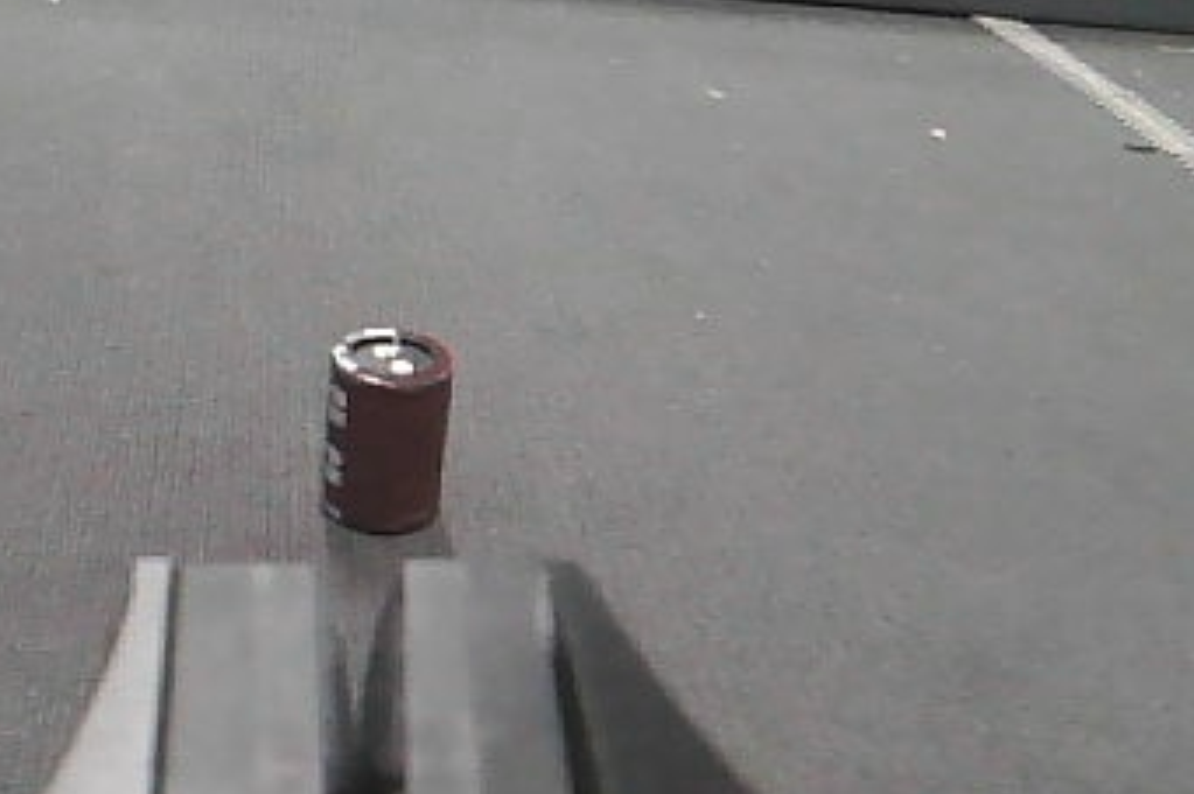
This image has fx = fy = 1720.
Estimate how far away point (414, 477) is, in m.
0.41
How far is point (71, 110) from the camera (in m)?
0.67
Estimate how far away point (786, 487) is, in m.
0.46
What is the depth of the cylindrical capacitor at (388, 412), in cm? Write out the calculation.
Real span ≈ 4.9 cm
Opposite edges: (383, 534), (393, 331)
Apparent span = sqrt((393 - 383)^2 + (534 - 331)^2) = 203 px
Depth = focal length * real span / apparent span = 1720 * 4.9 / 203 = 41.5 cm
